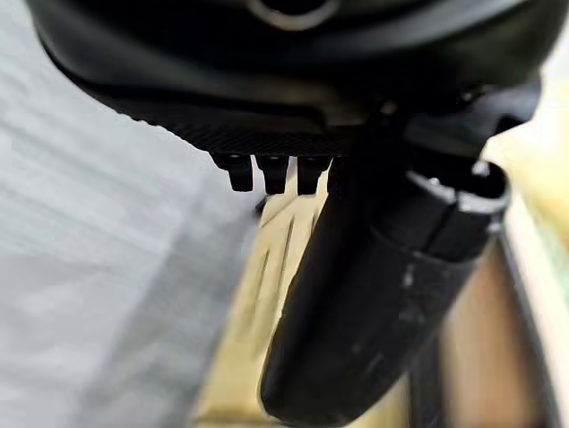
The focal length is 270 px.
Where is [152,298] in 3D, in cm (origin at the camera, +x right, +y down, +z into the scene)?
(-30.1, 19.4, 63.1)

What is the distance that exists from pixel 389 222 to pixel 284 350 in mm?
50

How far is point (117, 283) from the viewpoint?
0.610 metres

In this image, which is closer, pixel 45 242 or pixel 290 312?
pixel 290 312

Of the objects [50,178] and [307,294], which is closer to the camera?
[307,294]

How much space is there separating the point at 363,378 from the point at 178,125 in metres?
0.078

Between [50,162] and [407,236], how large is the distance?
32.49 inches

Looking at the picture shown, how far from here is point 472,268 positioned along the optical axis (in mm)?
50

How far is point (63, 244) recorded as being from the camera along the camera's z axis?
0.588m

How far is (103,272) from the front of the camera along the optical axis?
1.982 feet

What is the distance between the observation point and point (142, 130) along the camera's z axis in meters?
0.820

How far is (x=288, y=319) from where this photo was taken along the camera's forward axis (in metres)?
0.075

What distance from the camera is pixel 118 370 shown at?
535 mm

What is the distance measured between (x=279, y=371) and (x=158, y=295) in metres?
0.645

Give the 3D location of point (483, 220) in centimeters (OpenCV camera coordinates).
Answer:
(3.4, 0.1, 4.4)

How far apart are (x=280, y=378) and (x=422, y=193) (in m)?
0.070

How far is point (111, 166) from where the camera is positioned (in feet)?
2.375

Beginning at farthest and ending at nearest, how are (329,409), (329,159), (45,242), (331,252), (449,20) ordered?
1. (45,242)
2. (329,159)
3. (329,409)
4. (331,252)
5. (449,20)

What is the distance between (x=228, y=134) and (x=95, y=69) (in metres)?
0.028

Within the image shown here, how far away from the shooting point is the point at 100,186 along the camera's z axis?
2.254 feet

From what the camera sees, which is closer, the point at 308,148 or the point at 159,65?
the point at 159,65

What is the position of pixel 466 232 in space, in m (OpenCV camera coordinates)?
(0.032, 0.003, 0.046)

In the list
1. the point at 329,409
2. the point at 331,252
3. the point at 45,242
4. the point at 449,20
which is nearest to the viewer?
the point at 449,20
